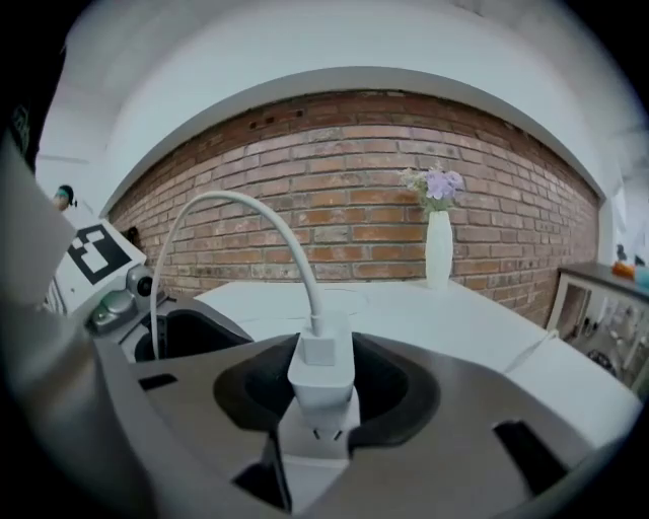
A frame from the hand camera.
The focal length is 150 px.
Distance (the white charger at pixel (x=322, y=375), the brick wall at pixel (x=334, y=193)): 0.488 m
lens-to-white charger at pixel (x=322, y=375) distance: 0.070 m
closer to viewer the spot at (x=259, y=223) vs the spot at (x=332, y=351): the spot at (x=332, y=351)
distance from the spot at (x=428, y=344) to the spot at (x=411, y=240): 0.357 m
the spot at (x=190, y=192) camera range: 0.552 m
the spot at (x=373, y=210) distance from viewpoint: 0.464 m
